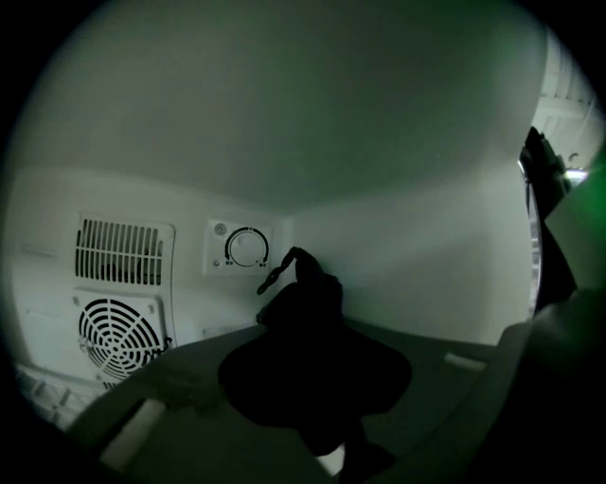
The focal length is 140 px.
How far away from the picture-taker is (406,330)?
7.3 cm

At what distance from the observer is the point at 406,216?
0.266 ft

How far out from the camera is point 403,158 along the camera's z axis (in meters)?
0.060

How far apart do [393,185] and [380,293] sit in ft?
0.241

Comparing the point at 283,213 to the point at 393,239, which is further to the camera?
the point at 283,213

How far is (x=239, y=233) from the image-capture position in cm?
13.1

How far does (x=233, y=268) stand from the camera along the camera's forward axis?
0.127 meters

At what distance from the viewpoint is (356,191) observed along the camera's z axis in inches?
3.90

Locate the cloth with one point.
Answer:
(313, 368)

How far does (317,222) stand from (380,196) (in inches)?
2.50

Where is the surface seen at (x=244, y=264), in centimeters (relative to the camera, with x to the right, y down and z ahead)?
(-6.4, 1.8, 13.4)

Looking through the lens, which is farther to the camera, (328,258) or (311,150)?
(328,258)

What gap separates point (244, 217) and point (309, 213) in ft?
0.214

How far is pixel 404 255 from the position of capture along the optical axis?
0.081 metres

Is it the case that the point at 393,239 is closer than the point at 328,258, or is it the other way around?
the point at 393,239

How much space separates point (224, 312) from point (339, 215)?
5.53 inches

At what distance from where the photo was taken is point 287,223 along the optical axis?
16.3 centimetres

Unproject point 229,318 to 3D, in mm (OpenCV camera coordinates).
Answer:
(-78, 71, 121)
